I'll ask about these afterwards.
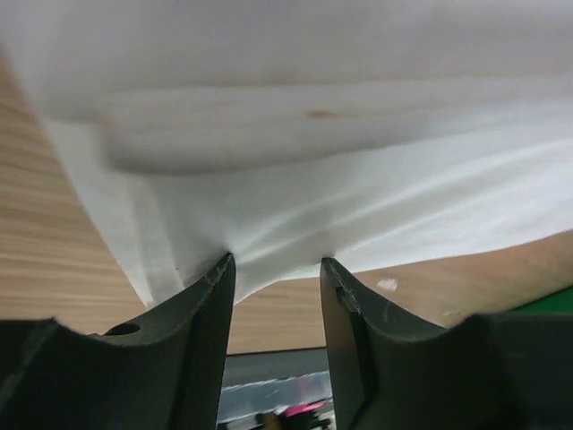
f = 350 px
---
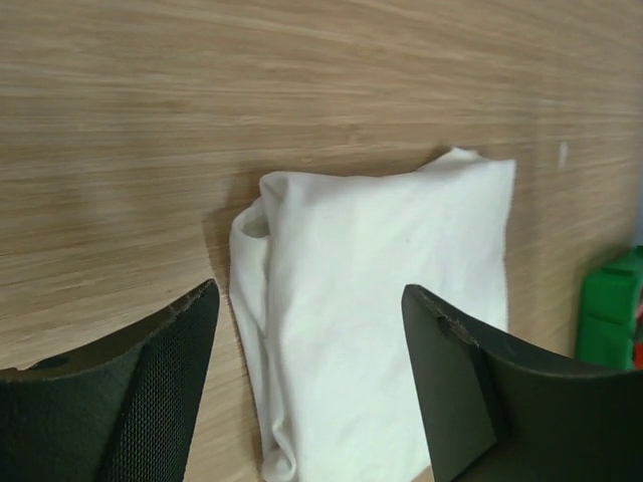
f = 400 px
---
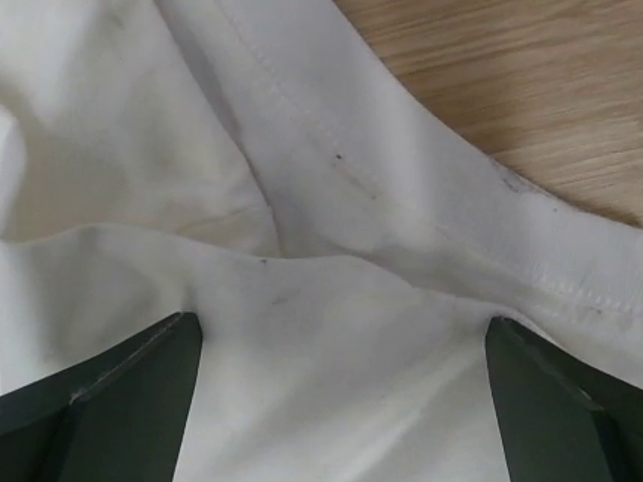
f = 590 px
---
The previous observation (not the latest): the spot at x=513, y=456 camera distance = 0.071 meters
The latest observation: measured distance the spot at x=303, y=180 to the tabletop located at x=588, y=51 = 0.073 meters
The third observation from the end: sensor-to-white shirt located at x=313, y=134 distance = 0.106 meters
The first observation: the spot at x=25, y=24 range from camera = 0.063 meters
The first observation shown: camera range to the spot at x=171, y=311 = 0.086 meters
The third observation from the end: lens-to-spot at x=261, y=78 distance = 0.086 meters
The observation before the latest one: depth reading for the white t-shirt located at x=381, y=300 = 0.235 meters
